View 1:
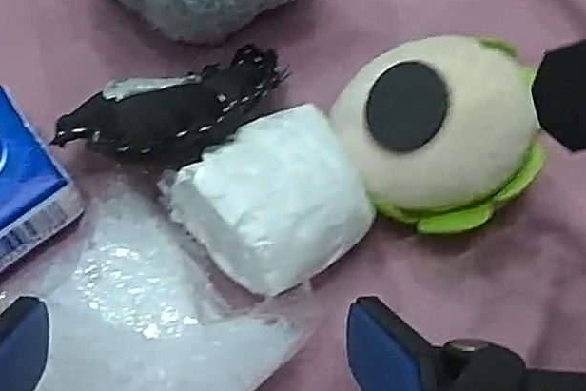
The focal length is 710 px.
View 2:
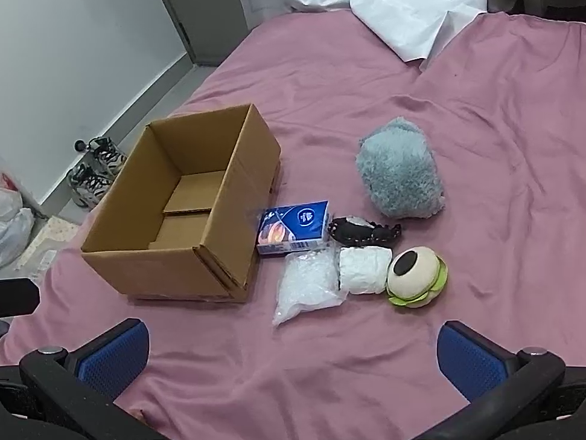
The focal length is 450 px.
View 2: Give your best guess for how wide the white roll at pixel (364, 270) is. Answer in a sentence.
The width of the white roll at pixel (364, 270) is 4.1 centimeters.
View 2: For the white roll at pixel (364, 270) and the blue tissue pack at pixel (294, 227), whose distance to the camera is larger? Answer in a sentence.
Between the white roll at pixel (364, 270) and the blue tissue pack at pixel (294, 227), the more distant from the lens is the blue tissue pack.
